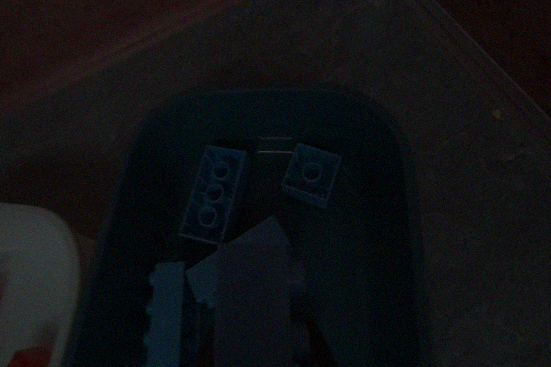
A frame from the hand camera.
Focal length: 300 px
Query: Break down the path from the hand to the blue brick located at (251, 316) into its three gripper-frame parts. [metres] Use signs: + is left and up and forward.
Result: +0.000, +0.018, -0.006
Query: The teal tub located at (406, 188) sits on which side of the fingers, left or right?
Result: right
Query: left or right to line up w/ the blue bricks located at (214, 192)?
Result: left
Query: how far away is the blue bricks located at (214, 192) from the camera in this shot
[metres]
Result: 0.211
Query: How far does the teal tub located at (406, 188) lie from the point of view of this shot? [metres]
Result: 0.144
